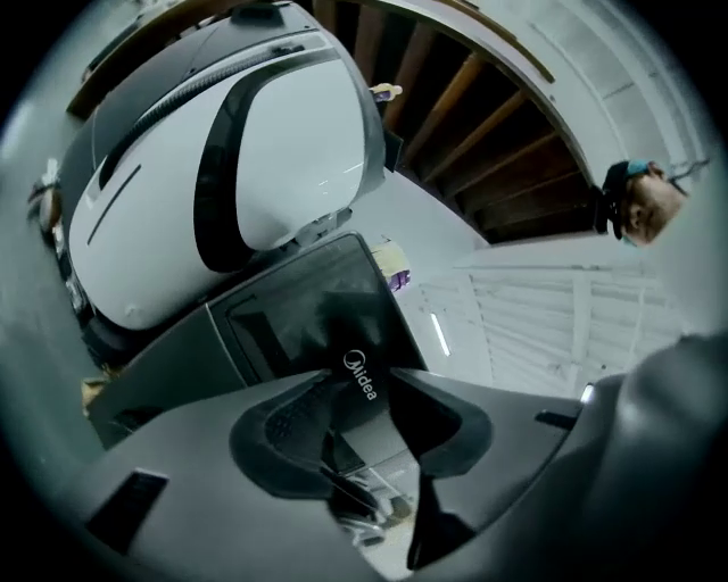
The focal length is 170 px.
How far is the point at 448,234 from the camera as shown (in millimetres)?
1645

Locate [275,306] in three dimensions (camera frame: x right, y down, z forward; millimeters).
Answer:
(-62, 13, 114)

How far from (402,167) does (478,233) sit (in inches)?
42.39

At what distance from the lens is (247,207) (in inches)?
10.03

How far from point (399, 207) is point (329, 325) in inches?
64.78

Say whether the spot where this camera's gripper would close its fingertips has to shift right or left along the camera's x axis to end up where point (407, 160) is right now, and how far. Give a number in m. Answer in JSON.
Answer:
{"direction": "right", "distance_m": 0.393}

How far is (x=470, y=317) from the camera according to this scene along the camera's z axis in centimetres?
284.0

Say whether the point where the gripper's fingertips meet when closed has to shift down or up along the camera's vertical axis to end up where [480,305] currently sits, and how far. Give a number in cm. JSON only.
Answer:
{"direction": "down", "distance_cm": 23.1}

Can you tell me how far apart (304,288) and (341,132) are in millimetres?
309

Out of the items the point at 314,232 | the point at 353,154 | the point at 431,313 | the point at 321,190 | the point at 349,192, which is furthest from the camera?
the point at 431,313

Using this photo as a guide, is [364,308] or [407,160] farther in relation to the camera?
[407,160]

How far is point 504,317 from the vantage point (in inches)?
81.28

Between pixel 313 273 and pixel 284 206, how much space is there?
0.866 ft

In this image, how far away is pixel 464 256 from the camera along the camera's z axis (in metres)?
1.731

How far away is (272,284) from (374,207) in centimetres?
156.2

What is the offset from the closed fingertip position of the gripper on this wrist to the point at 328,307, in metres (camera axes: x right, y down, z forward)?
(-0.033, -0.039, 0.010)

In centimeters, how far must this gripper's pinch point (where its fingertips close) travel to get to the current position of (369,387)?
2.5

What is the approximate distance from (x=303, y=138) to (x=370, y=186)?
256 millimetres

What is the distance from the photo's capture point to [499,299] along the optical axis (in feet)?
6.667

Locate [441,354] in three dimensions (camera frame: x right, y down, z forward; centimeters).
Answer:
(217.9, 186.6, 441.0)

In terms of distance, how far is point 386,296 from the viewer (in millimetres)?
128

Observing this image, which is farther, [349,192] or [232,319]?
[349,192]

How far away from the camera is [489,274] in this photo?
2.018 metres

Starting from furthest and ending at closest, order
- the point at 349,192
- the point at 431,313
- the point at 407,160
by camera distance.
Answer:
the point at 431,313 → the point at 407,160 → the point at 349,192

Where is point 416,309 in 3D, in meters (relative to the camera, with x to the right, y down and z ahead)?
(1.416, 0.593, 4.486)

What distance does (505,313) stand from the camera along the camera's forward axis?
2011 mm
